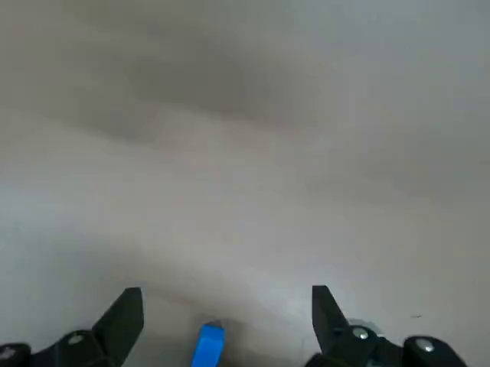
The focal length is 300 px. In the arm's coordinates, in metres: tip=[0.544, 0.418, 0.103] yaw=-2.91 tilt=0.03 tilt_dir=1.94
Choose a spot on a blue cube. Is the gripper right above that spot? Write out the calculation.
Blue cube: at (208, 344)
Where the gripper would land: (235, 232)
Offset right in the picture: about -0.022 m
Offset up in the picture: about -0.086 m
Picture right, in the arm's axes = (cos(yaw), sin(yaw)) = (cos(-2.91), sin(-2.91)) = (-0.973, -0.230)
Picture up, in the arm's axes = (-sin(yaw), cos(yaw)) = (0.230, -0.973)
Move = offset right * picture right + offset up * picture up = -0.022 * (-0.973, -0.230) + (-0.086) * (0.230, -0.973) = (0.002, 0.089) m
Target = tip + move = (0.544, 0.418) + (0.002, 0.089) = (0.546, 0.507) m
Length of the move = sqrt(0.002^2 + 0.089^2) = 0.089 m
Lined up (within 0.02 m)? 0.089 >= 0.02, so no
